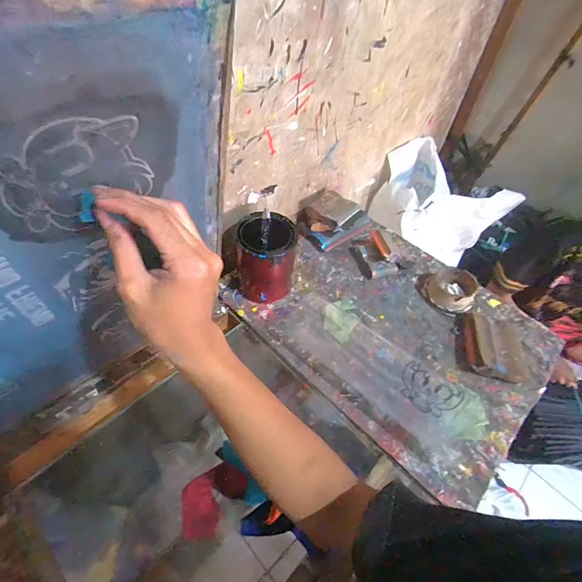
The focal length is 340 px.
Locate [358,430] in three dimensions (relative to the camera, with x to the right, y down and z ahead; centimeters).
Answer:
(10.4, 21.6, 52.0)

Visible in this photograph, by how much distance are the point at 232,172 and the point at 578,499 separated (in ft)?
4.407

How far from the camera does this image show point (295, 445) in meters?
0.331

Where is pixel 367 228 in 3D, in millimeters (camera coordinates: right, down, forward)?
(184, -149, 807)

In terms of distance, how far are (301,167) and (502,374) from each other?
522mm

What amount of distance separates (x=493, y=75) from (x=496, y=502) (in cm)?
175.4

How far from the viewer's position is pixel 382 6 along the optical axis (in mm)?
565

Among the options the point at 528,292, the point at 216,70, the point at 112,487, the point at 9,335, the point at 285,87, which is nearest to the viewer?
the point at 216,70

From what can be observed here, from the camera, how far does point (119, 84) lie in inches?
8.42

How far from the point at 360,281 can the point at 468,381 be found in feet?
0.878

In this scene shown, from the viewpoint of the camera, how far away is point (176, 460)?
0.826m

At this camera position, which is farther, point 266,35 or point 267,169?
point 267,169

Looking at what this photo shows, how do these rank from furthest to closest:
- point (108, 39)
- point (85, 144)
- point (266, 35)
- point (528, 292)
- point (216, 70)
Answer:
point (528, 292), point (266, 35), point (216, 70), point (85, 144), point (108, 39)

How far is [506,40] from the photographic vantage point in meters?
1.498

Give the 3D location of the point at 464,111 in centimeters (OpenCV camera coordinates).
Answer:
(88.6, -91.8, 171.8)

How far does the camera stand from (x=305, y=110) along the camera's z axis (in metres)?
0.591

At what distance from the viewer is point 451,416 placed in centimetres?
52.8

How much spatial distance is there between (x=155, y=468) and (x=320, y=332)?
55.3 cm

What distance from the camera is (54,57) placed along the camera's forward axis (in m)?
0.179

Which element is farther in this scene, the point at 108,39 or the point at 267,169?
the point at 267,169

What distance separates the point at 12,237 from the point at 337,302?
0.515 metres

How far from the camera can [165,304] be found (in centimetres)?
26.0
